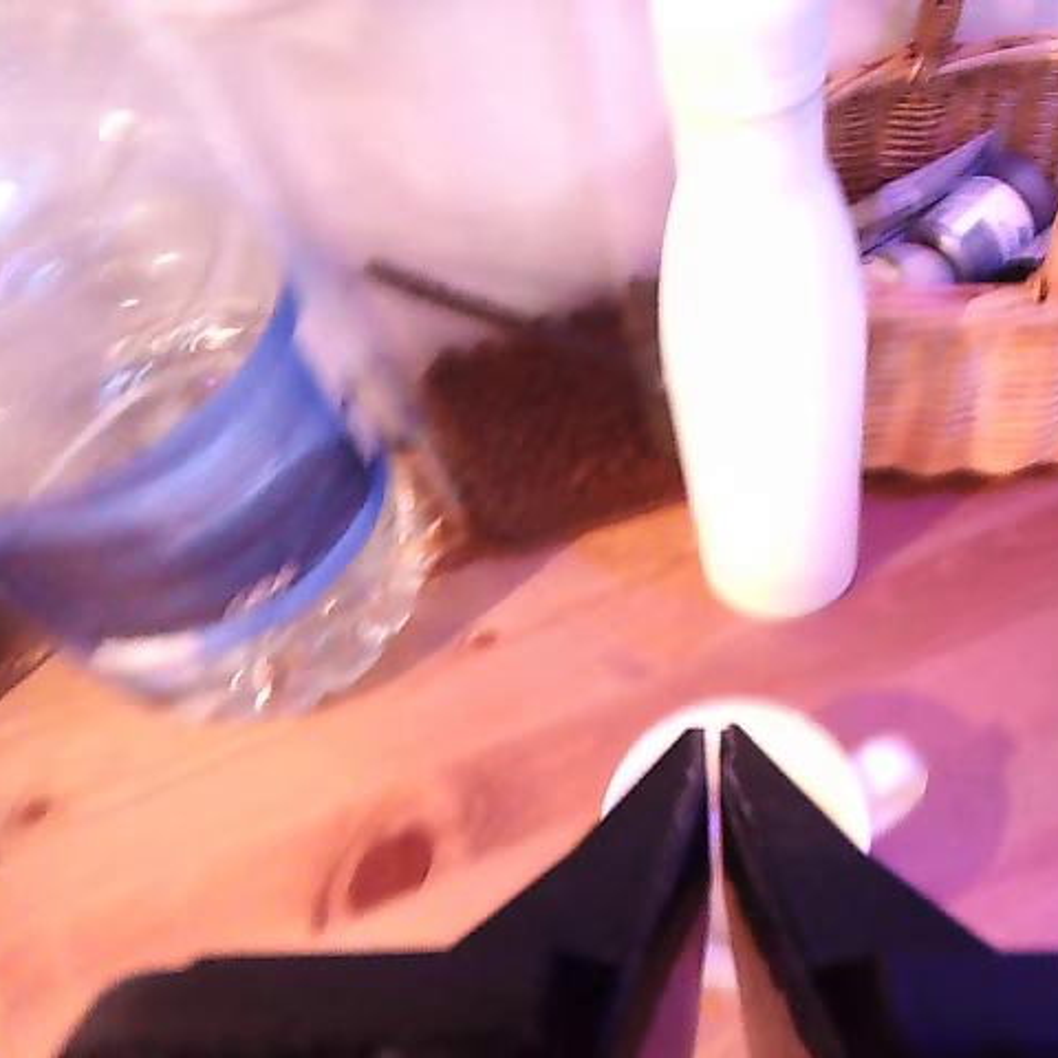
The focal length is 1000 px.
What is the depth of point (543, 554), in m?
0.467
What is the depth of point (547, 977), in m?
0.058
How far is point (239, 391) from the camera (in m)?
0.312
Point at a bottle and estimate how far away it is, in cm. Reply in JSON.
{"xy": [763, 336], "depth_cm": 29.3}
